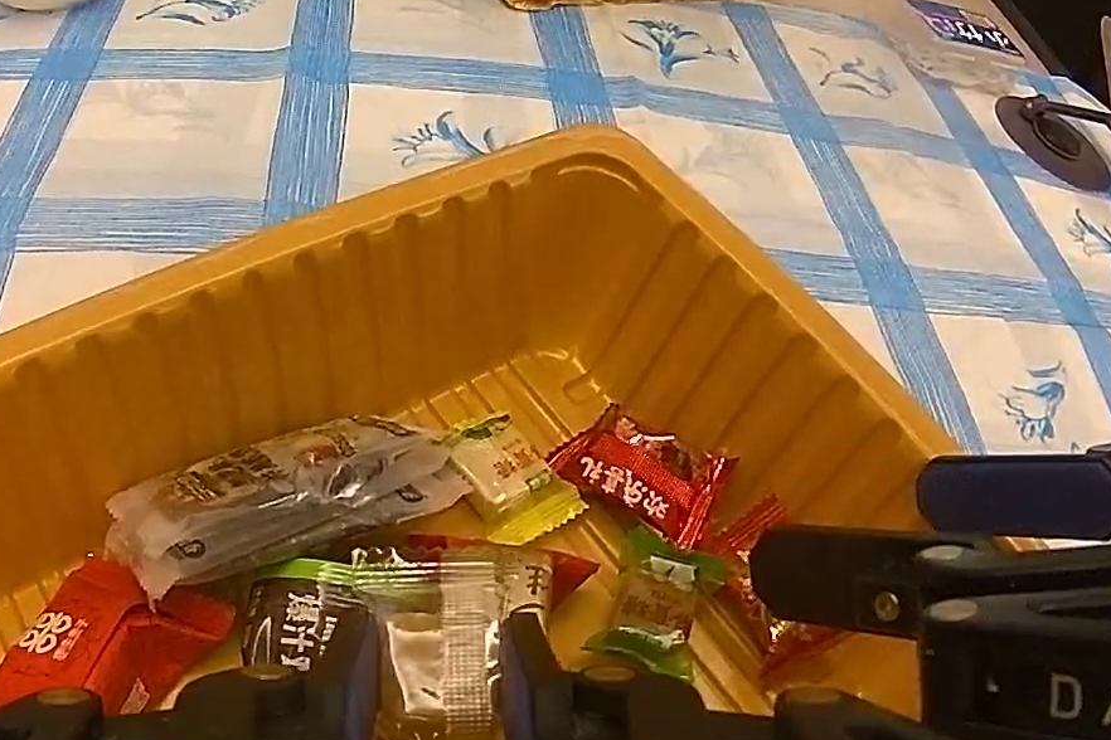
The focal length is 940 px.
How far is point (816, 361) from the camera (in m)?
0.238
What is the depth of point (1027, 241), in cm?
39.6
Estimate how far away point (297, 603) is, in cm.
21.9
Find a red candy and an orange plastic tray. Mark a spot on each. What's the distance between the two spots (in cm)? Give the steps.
Red candy: at (619, 461), depth ≈ 26.3 cm
Orange plastic tray: at (556, 278), depth ≈ 28.9 cm
Offset in the image plane ≈ 5.7 cm
Depth offset = 28.9 − 26.3 = 2.6 cm
Total distance = √(offset in the image plane² + depth offset²) = √(5.7² + 2.6²) = 6.3 cm
